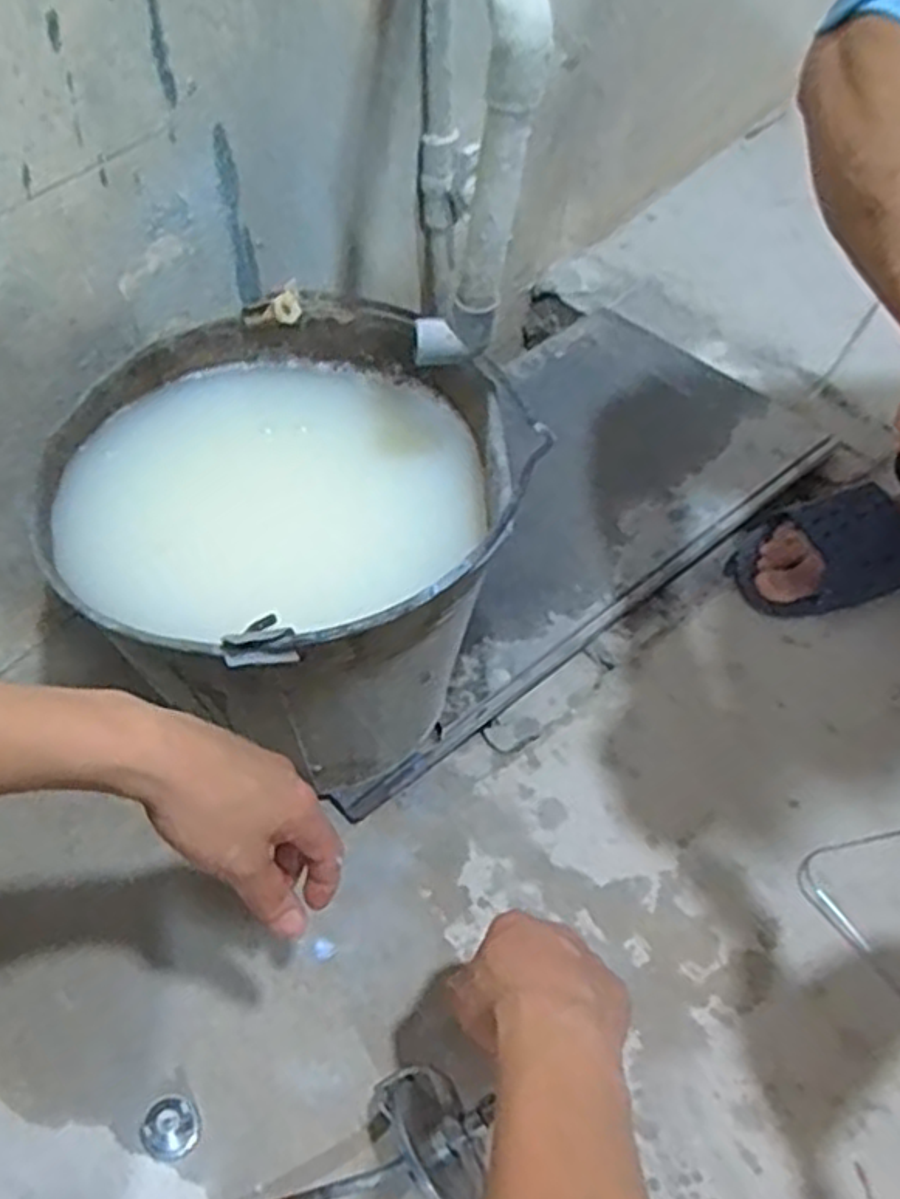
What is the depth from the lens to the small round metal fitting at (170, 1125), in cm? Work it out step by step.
Opposite edges: (170, 1095), (170, 1164)
True size across the view ≈ 4.6 cm
Size in the image = 1164 - 1095 = 69 px
Focal length ≈ 950 px
Distance = focal length × true size / size in the image = 950 × 4.6 / 69 = 63.3 cm
